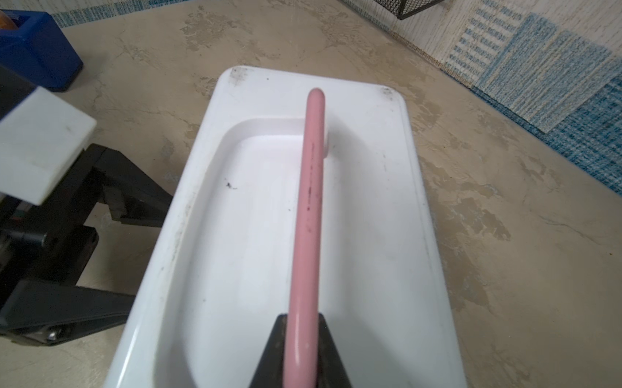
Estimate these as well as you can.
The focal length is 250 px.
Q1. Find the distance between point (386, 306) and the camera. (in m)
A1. 0.109 meters

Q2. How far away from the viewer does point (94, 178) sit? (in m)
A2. 0.157 meters

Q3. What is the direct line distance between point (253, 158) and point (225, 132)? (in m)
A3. 0.022 meters

